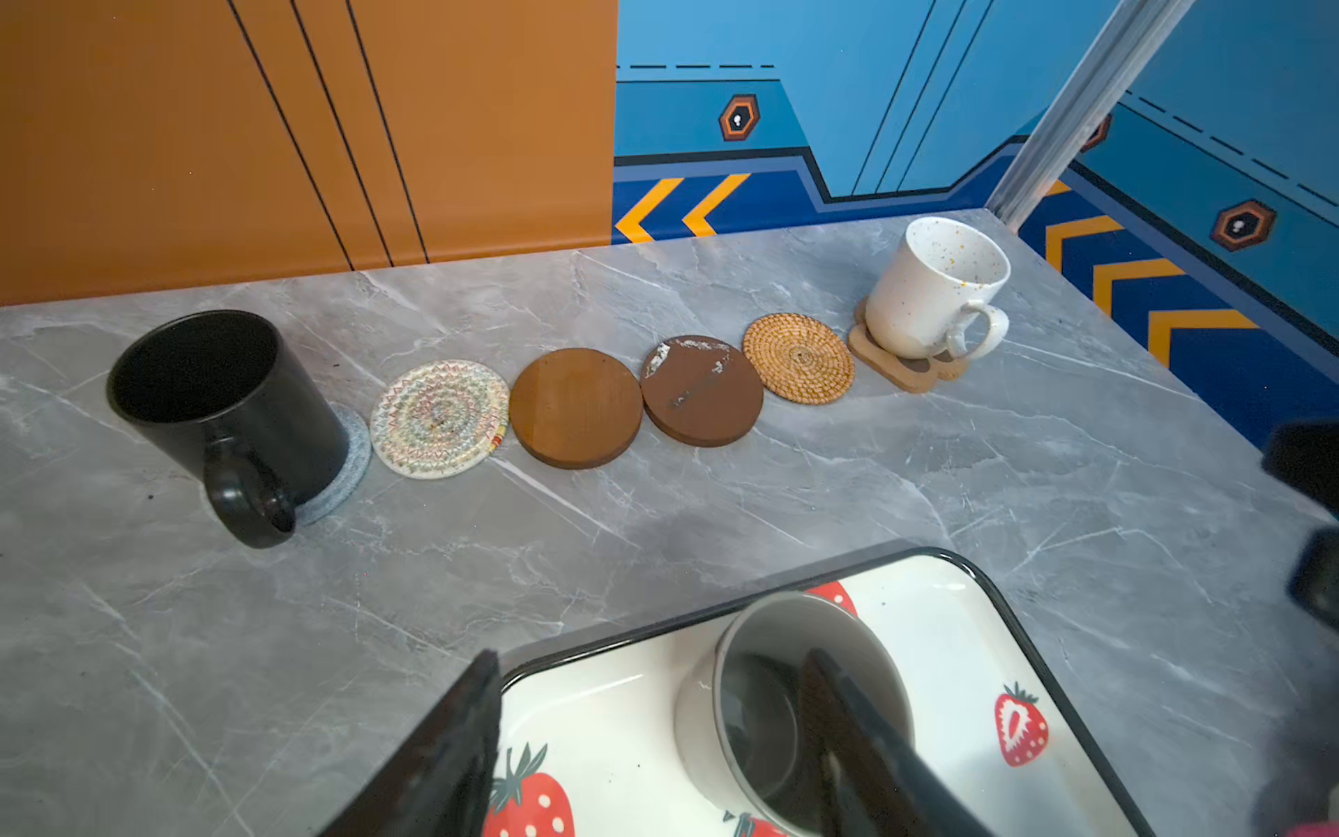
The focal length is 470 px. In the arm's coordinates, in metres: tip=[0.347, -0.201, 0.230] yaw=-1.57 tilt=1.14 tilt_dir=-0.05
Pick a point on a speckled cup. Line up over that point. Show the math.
Speckled cup: pixel (936, 291)
Where the gripper would land: (601, 765)
Error right in the image ~ 0.257 m
Error up in the image ~ 0.297 m
Image right, in the arm's axes = (cos(yaw), sin(yaw)) = (cos(-1.57), sin(-1.57)) = (0.001, -1.000)
Image up, in the arm's axes = (-sin(yaw), cos(yaw)) = (1.000, 0.001)
Move = error right * image right + error up * image up = 0.257 * (0.001, -1.000) + 0.297 * (1.000, 0.001) = (0.297, -0.257) m
New position = tip + move = (0.347, -0.201) + (0.297, -0.257) = (0.644, -0.458) m
Distance to move = sqrt(0.297**2 + (-0.257)**2) = 0.393 m
Lined up to begin with (within 0.02 m)? 0.393 >= 0.02, so no
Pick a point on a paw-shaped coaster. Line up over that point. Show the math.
Paw-shaped coaster: pixel (897, 367)
Where the gripper would land: (601, 765)
Error right in the image ~ 0.267 m
Error up in the image ~ 0.292 m
Image right, in the arm's axes = (cos(yaw), sin(yaw)) = (cos(-1.57), sin(-1.57)) = (0.001, -1.000)
Image up, in the arm's axes = (-sin(yaw), cos(yaw)) = (1.000, 0.001)
Move = error right * image right + error up * image up = 0.267 * (0.001, -1.000) + 0.292 * (1.000, 0.001) = (0.292, -0.267) m
New position = tip + move = (0.347, -0.201) + (0.292, -0.267) = (0.639, -0.468) m
Distance to move = sqrt(0.292**2 + (-0.267)**2) = 0.396 m
Lined up to begin with (within 0.02 m)? 0.396 >= 0.02, so no
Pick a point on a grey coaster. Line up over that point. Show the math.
Grey coaster: pixel (355, 453)
Where the gripper would land: (601, 765)
Error right in the image ~ -0.192 m
Error up in the image ~ 0.175 m
Image right, in the arm's axes = (cos(yaw), sin(yaw)) = (cos(-1.57), sin(-1.57)) = (0.001, -1.000)
Image up, in the arm's axes = (-sin(yaw), cos(yaw)) = (1.000, 0.001)
Move = error right * image right + error up * image up = -0.192 * (0.001, -1.000) + 0.175 * (1.000, 0.001) = (0.175, 0.192) m
New position = tip + move = (0.347, -0.201) + (0.175, 0.192) = (0.522, -0.009) m
Distance to move = sqrt(0.175**2 + 0.192**2) = 0.260 m
Lined up to begin with (within 0.02 m)? 0.260 >= 0.02, so no
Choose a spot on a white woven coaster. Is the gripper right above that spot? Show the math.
White woven coaster: pixel (441, 420)
Where the gripper would land: (601, 765)
Error right in the image ~ -0.139 m
Error up in the image ~ 0.206 m
Image right, in the arm's axes = (cos(yaw), sin(yaw)) = (cos(-1.57), sin(-1.57)) = (0.001, -1.000)
Image up, in the arm's axes = (-sin(yaw), cos(yaw)) = (1.000, 0.001)
Move = error right * image right + error up * image up = -0.139 * (0.001, -1.000) + 0.206 * (1.000, 0.001) = (0.206, 0.139) m
New position = tip + move = (0.347, -0.201) + (0.206, 0.139) = (0.553, -0.062) m
Distance to move = sqrt(0.206**2 + 0.139**2) = 0.249 m
Lined up (within 0.02 m)? 0.249 >= 0.02, so no
